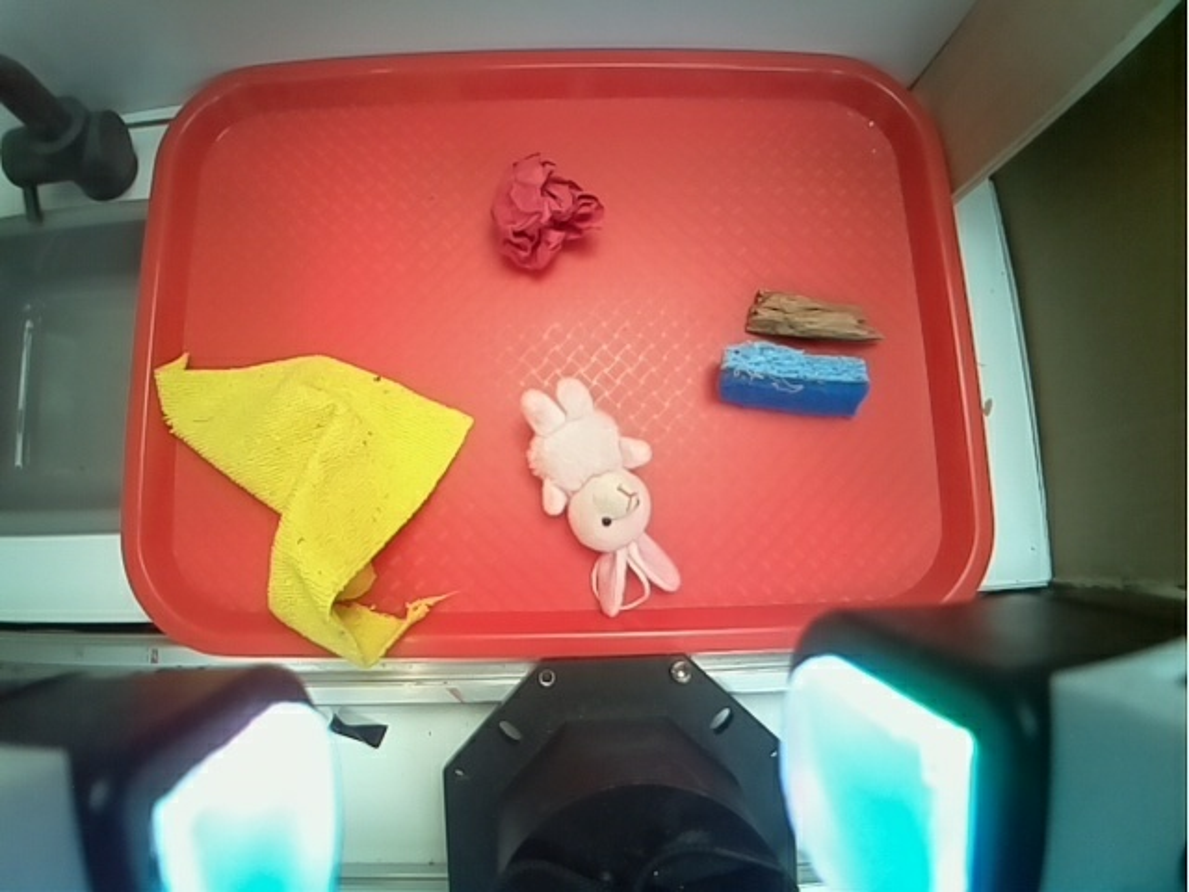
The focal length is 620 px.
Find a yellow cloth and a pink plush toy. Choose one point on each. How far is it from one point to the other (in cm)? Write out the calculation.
Yellow cloth: pixel (327, 441), depth: about 30.5 cm
Pink plush toy: pixel (580, 456), depth: about 29.9 cm
Difference in the image plane: about 12.7 cm
Depth difference = 30.5 - 29.9 = 0.6 cm
Distance = sqrt(difference in the image plane^2 + depth difference^2) = sqrt(12.7^2 + 0.6^2) = 12.7 cm
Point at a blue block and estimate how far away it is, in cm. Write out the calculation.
Position in the image: (762, 376)
Opposite edges: (721, 369), (868, 391)
Span in the image = sqrt((868 - 721)^2 + (391 - 369)^2) = 149 px
Real span: about 7.7 cm
Distance = focal length * real span / span in the image = 620 * 7.7 / 149 = 32.0 cm
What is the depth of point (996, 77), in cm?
28.8
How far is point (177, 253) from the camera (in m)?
0.324
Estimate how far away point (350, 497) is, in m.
0.304
